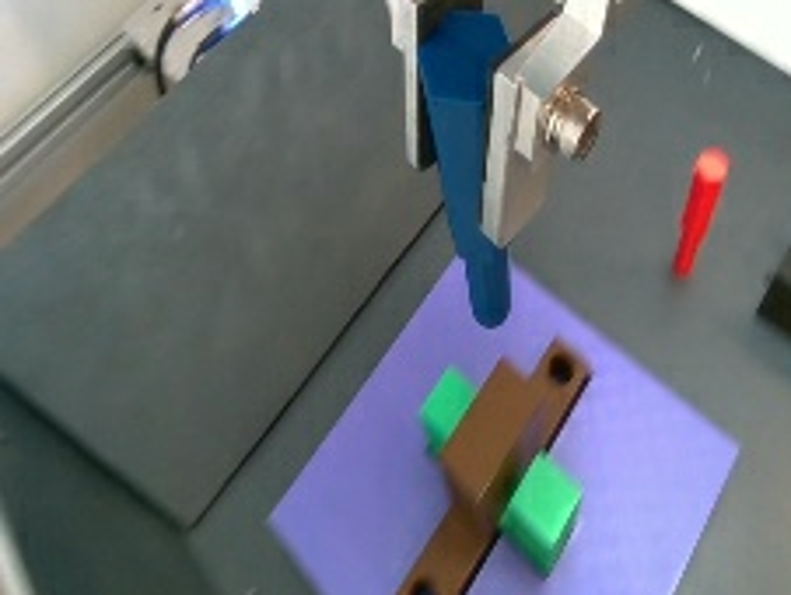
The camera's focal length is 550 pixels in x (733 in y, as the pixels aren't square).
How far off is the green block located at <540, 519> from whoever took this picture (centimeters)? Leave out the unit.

30.8

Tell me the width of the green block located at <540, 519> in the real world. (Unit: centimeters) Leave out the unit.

3.5

